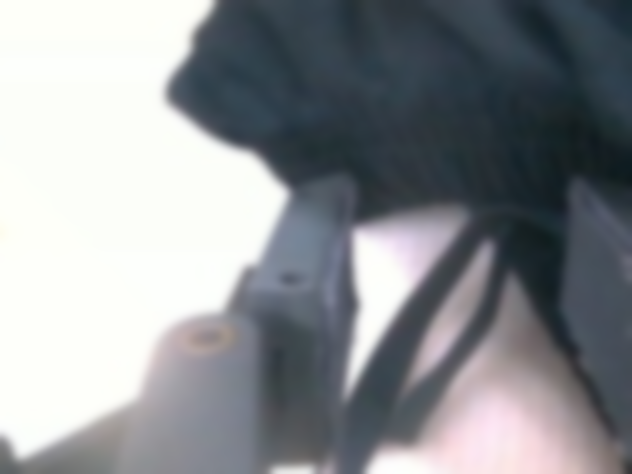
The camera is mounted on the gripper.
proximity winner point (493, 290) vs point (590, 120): point (590, 120)
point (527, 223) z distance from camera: 10 centimeters
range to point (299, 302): 7 centimeters
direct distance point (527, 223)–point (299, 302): 5 centimeters
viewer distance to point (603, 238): 8 centimeters
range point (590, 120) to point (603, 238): 2 centimeters
